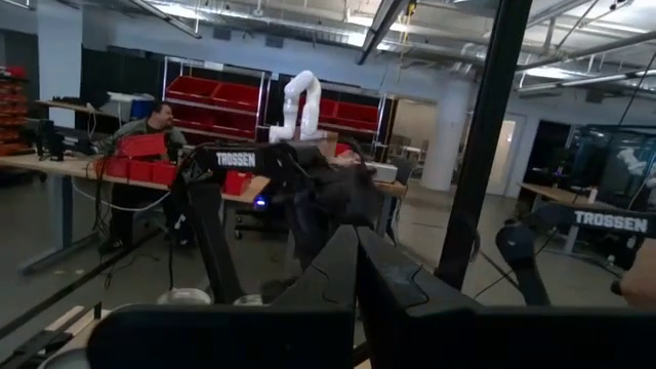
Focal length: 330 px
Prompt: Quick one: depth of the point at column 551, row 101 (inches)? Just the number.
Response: 196.0

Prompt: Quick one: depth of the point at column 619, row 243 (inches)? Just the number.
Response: 170.9

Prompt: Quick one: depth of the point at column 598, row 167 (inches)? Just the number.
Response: 189.0

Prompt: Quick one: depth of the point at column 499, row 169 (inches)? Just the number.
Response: 204.0

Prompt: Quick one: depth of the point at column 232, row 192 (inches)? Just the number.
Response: 85.9

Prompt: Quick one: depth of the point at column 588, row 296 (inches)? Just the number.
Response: 129.3

